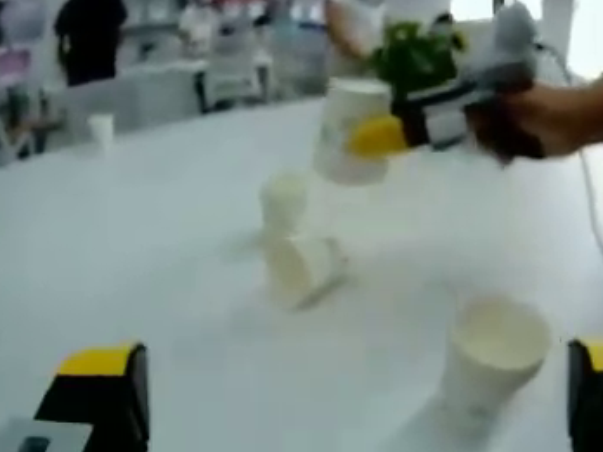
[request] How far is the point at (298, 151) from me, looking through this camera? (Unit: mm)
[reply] Looks like 843 millimeters.
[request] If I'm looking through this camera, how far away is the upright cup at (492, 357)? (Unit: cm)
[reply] Maybe 19.8 centimeters.
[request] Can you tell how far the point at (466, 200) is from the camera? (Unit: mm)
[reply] About 607 millimeters.
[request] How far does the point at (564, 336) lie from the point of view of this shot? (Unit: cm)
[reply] 30.8 centimeters, roughly.
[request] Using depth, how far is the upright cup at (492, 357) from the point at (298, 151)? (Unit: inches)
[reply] Roughly 27.8 inches.
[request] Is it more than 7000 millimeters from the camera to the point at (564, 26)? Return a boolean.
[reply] false
